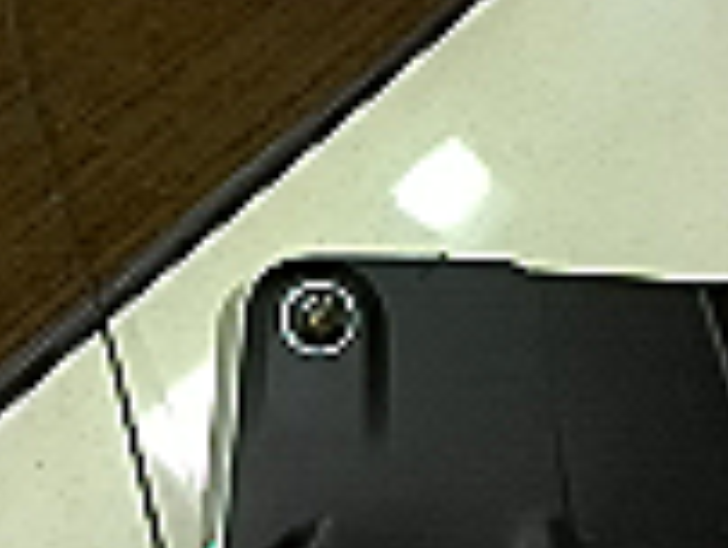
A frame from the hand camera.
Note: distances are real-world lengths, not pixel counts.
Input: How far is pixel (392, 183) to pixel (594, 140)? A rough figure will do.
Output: 30 cm.
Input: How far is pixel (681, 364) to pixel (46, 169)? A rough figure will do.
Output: 66 cm.
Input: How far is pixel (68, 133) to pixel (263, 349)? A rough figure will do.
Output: 44 cm.
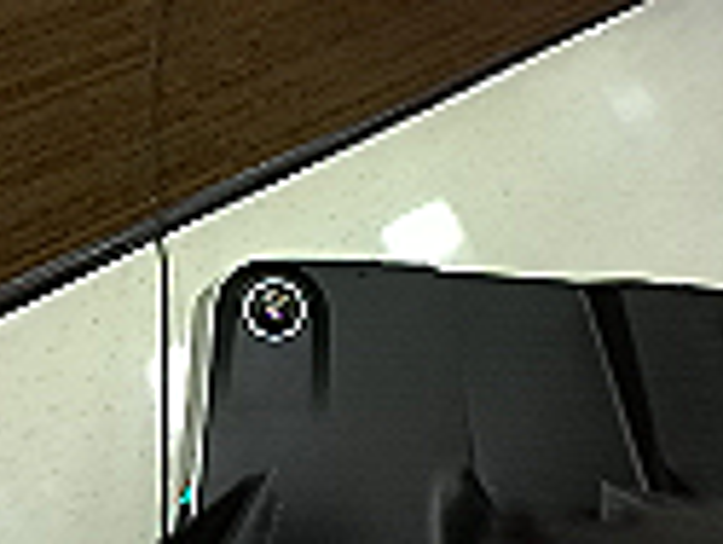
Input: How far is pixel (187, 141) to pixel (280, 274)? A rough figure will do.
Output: 40 cm.
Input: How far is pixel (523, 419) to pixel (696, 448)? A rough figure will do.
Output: 17 cm.
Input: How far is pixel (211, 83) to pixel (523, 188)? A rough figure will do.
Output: 53 cm.
